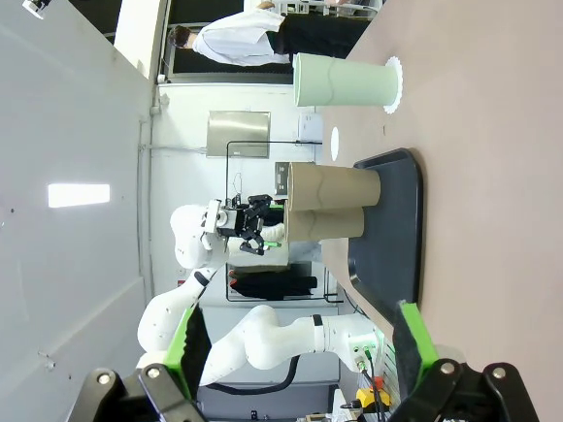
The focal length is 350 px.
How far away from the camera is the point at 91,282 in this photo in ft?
8.904

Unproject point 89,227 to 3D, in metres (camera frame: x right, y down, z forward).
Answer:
(-1.649, 0.136, 2.725)

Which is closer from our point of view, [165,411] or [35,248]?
[165,411]

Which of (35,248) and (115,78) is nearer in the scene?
(35,248)

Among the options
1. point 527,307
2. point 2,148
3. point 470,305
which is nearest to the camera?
point 527,307

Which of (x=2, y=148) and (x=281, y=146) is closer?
(x=2, y=148)

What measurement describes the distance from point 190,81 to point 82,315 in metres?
3.023

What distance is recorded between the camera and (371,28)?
61.9 cm

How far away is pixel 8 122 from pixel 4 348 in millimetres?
1303

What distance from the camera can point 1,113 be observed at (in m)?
1.487

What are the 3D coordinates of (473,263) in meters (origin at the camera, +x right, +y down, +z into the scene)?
(0.194, 0.053, 0.318)

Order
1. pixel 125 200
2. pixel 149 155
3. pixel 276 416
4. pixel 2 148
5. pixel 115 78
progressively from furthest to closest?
pixel 276 416
pixel 149 155
pixel 125 200
pixel 115 78
pixel 2 148

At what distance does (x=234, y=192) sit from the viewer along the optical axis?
13.903 ft

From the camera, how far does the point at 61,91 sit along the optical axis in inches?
83.12

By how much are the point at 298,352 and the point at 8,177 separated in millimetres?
1879

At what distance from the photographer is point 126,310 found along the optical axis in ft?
11.176

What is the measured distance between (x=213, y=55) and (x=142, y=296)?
2897 mm

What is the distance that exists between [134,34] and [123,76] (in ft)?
3.533

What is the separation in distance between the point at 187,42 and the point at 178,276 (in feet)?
9.347

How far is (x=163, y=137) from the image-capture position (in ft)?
13.612

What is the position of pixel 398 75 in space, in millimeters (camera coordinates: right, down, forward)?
(180, -213, 501)

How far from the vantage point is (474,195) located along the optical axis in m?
0.319

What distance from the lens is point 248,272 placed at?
4.113 meters
